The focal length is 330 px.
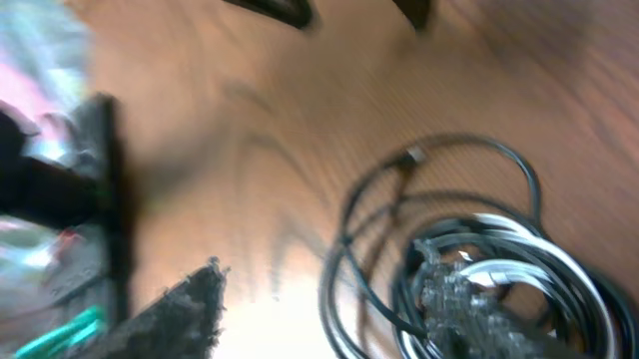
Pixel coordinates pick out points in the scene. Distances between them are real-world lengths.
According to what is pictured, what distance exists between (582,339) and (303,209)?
190 mm

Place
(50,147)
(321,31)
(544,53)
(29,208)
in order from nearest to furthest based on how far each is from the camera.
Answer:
(544,53) → (29,208) → (321,31) → (50,147)

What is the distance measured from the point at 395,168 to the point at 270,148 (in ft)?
0.412

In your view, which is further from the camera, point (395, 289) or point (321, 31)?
point (321, 31)

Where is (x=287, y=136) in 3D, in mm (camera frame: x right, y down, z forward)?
(-28, -40, 315)

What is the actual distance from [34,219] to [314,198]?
0.867ft

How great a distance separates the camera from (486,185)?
8.77 inches

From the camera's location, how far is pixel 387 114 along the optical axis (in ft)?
0.922

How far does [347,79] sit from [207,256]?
0.698ft

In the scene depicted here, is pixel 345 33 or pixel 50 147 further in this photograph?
pixel 50 147

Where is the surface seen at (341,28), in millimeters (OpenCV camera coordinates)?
(28, -164, 355)

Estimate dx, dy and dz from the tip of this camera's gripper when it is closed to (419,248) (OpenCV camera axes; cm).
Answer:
(6.8, 1.2, 11.9)

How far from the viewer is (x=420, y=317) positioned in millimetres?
194

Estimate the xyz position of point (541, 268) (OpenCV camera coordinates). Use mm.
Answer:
(123, 50, 175)

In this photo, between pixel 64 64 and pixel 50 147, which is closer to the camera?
pixel 50 147

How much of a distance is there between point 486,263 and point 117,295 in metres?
0.307

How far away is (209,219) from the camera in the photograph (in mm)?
306

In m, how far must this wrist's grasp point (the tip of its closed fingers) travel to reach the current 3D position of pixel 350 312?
0.140

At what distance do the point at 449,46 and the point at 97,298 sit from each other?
390 mm

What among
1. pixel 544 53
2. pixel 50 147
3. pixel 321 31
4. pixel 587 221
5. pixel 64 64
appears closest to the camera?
pixel 587 221

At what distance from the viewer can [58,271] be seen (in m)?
0.310

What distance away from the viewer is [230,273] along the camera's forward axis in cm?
27.1

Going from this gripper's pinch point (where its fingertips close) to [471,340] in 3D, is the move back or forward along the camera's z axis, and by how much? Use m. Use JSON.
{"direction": "back", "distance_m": 0.032}

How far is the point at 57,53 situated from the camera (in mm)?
725

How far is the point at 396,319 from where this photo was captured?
199mm

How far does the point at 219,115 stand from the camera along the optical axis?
1.217ft

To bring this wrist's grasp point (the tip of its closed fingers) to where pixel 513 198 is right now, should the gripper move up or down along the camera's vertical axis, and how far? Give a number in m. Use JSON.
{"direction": "up", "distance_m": 0.021}
